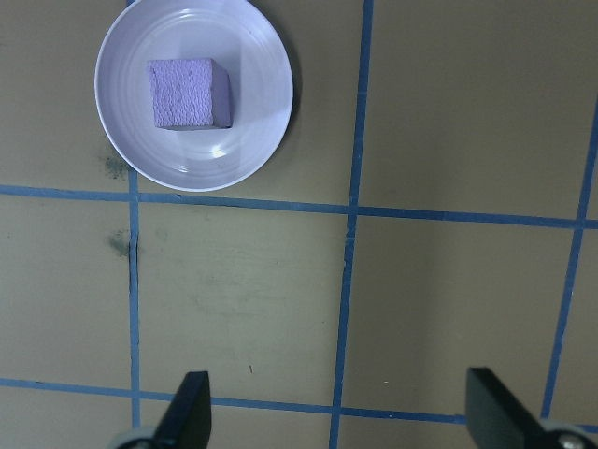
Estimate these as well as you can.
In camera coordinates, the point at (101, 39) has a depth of 45 cm.
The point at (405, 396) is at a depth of 50 cm.
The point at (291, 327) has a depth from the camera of 49 cm.
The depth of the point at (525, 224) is 46 cm.
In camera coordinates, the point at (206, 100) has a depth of 39 cm.
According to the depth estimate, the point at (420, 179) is 46 cm from the camera.
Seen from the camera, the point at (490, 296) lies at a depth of 48 cm.
